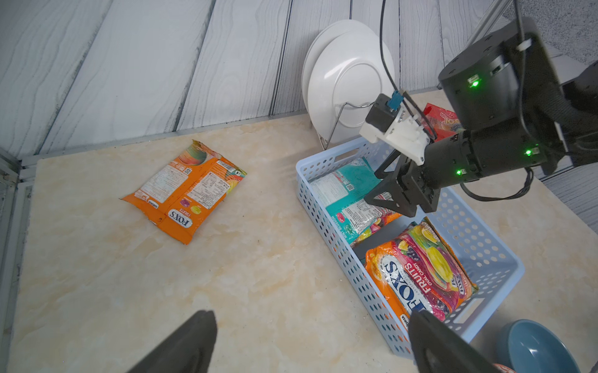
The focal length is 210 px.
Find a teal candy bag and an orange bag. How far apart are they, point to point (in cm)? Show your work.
Teal candy bag: pixel (341, 188), depth ≈ 39.2 cm
Orange bag: pixel (185, 191), depth ≈ 36.8 cm
Gap across the image ≈ 28.0 cm
Depth gap = 39.2 - 36.8 = 2.4 cm
Straight-line distance = sqrt(gap across the image^2 + depth gap^2) = sqrt(28.0^2 + 2.4^2) = 28.1 cm
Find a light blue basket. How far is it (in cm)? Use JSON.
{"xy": [495, 268], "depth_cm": 36.7}
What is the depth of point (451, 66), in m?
0.190
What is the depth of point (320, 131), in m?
0.428
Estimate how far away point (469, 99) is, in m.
0.182
